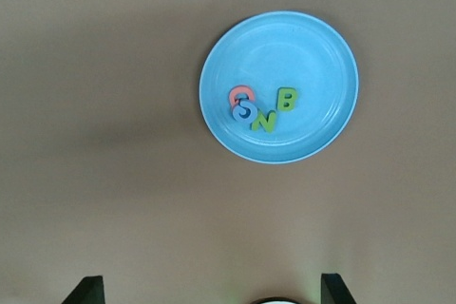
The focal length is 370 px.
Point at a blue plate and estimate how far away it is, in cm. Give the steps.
Pixel: (284, 50)
Edges: (199, 87), (357, 87)
Apparent size = 357 − 199 = 158 px
Actual size ≈ 19.5 cm
Depth = focal length × actual size ÷ apparent size = 370 × 19.5 ÷ 158 = 45.7 cm
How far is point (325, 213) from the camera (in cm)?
57.2
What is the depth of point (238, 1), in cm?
42.9
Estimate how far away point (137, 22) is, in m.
0.44
